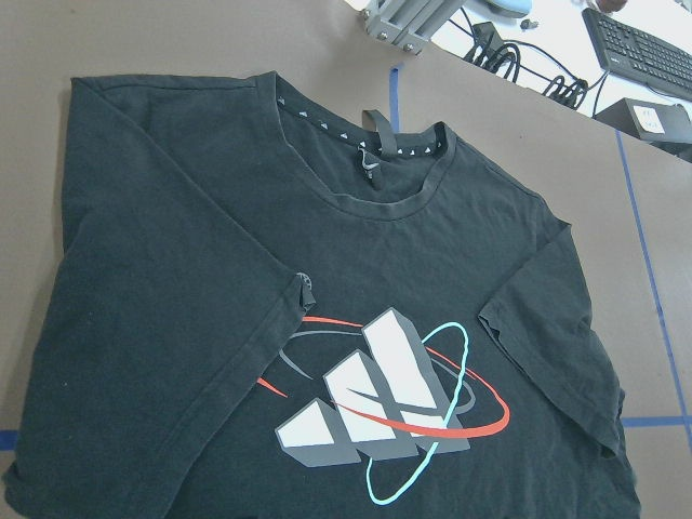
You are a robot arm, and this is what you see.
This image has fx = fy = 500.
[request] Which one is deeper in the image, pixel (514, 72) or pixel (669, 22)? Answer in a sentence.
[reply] Depth comparison of pixel (669, 22) and pixel (514, 72): the farther is pixel (669, 22).
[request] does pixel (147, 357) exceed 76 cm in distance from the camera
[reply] No
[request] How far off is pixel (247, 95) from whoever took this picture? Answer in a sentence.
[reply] Pixel (247, 95) has a depth from the camera of 40.0 cm.
